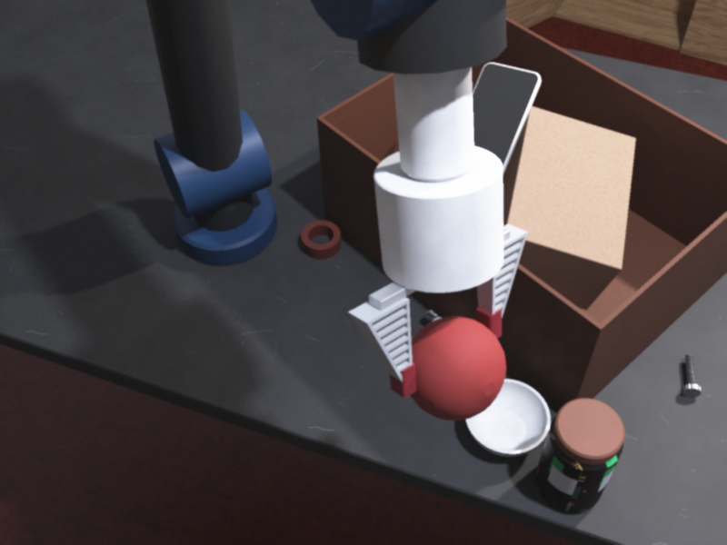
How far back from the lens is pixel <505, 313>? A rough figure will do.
87cm.
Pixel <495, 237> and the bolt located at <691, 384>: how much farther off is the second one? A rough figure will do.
43cm.
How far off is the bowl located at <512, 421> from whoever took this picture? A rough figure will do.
88cm.
